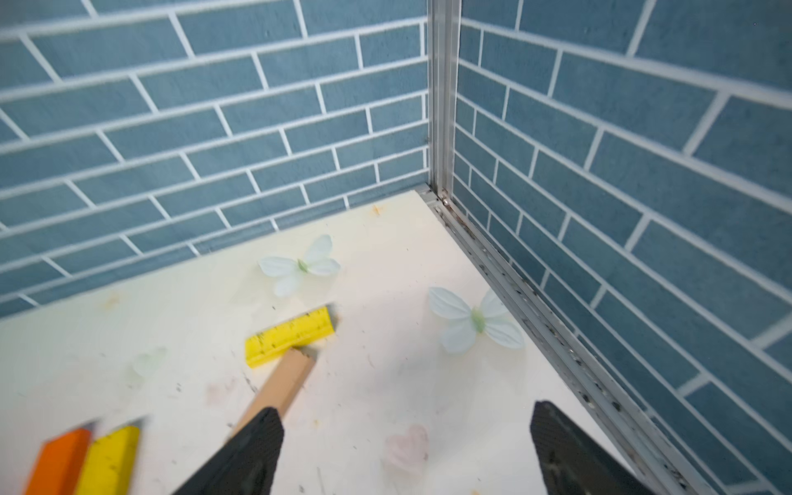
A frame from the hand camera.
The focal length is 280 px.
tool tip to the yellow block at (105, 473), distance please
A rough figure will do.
301 mm
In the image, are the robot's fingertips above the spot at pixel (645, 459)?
yes
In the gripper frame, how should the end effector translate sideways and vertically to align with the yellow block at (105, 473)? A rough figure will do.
left 244 mm / down 164 mm
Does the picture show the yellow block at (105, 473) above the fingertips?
no
